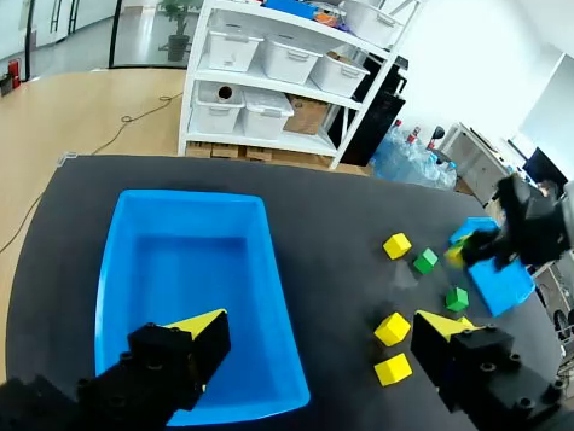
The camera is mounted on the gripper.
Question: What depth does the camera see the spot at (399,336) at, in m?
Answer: It's about 0.266 m away.

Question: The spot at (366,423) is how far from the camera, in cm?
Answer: 20.7 cm.

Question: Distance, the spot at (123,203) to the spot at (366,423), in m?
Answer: Looks like 0.362 m.

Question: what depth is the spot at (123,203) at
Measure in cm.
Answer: That's 23.5 cm.

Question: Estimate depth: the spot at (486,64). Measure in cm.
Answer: Roughly 169.1 cm from the viewpoint.

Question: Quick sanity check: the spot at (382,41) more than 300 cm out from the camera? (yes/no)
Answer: No.

